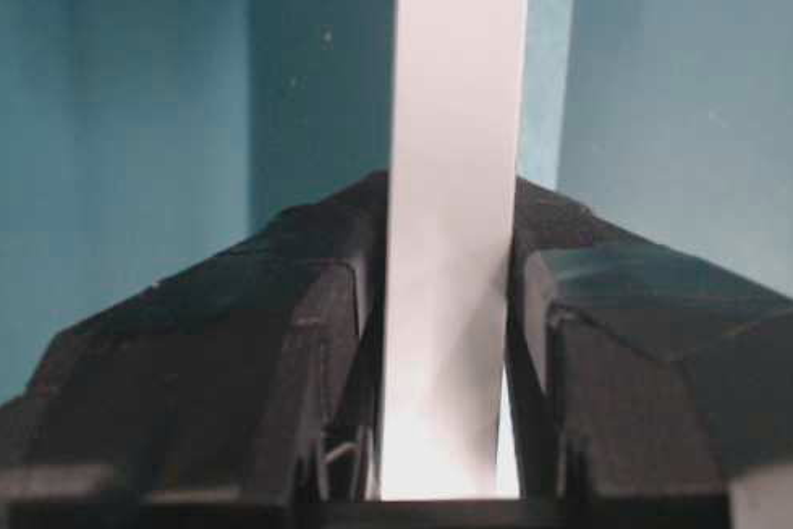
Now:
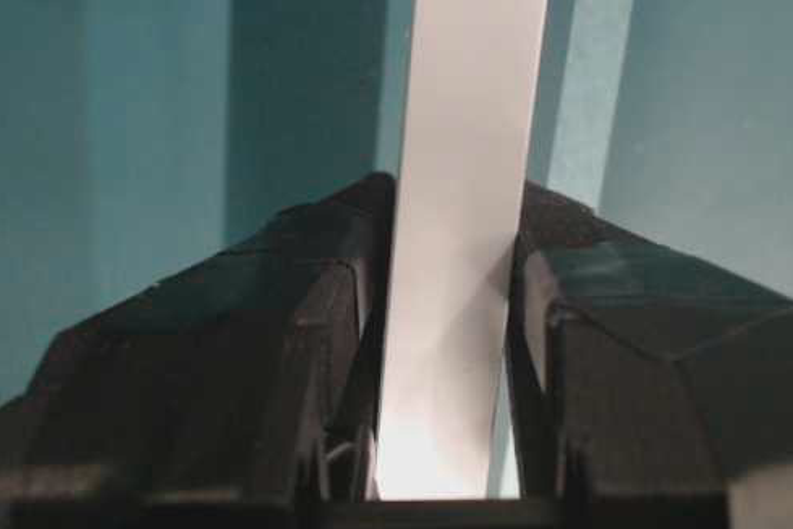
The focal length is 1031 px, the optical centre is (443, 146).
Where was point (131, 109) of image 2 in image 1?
[37, 137]
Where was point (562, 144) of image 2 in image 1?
hidden
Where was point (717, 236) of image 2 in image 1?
[689, 240]
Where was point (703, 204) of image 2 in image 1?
[670, 205]
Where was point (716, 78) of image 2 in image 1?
[672, 66]
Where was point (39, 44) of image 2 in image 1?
out of view
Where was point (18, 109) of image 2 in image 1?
out of view
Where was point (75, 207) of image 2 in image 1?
out of view
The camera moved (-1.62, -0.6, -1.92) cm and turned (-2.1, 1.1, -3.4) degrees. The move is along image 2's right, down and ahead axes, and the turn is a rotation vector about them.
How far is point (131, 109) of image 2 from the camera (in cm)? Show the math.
In image 1: (37, 137)
Lens distortion: small
Without the rotation = (37, 137) rotated by (2.1, -1.1, 3.4) degrees = (16, 74)
Parallax in x = 16 − 131 = -115 px
Pixels from centre = 16 − 443 = -427 px
Depth = (focal length × move right − pixels from centre × move ahead) ÷ parallax = (1031 × (-1.62) − (-427) × (-1.92)) ÷ (-115) = (-1670.22 − 819.84) ÷ (-115) = -2490.06 ÷ (-115) = 21.7 cm
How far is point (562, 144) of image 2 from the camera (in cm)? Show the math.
In image 1: hidden, so can't triangulate
Depth ≈ 22.4 cm
